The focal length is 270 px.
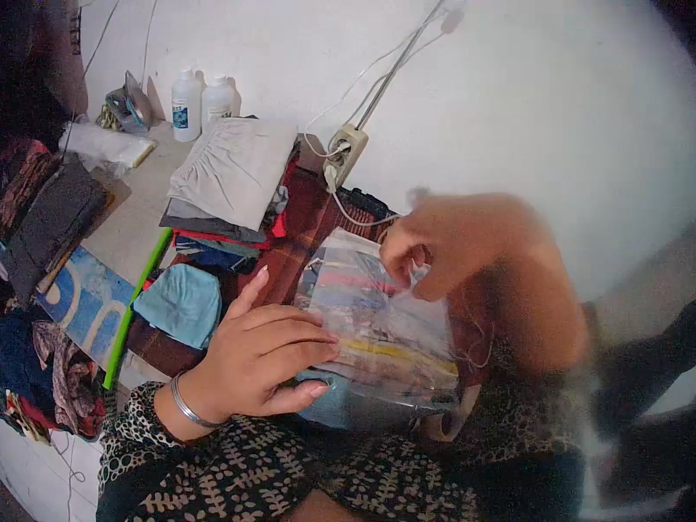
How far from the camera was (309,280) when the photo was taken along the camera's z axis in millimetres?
267

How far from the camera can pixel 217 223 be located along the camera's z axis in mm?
382

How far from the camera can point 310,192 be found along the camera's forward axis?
67.7 cm

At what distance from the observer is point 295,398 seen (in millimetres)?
186

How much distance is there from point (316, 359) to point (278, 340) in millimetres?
32

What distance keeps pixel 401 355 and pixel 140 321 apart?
46.0 centimetres

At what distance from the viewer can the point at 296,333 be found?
0.630 ft

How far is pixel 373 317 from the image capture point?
25.7 centimetres

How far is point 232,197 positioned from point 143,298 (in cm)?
23.9

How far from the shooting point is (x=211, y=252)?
17.54 inches

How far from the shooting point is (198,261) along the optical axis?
457 mm

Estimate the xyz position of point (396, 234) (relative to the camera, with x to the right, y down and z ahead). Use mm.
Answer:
(40, -22, 218)

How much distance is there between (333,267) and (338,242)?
39 millimetres

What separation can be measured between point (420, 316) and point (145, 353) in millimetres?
471

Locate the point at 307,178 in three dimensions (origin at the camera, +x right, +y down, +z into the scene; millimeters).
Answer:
(-108, -224, 692)

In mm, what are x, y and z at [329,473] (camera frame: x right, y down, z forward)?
(-19, 237, 229)

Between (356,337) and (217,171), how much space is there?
0.333 metres

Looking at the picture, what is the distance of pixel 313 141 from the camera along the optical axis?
2.070ft
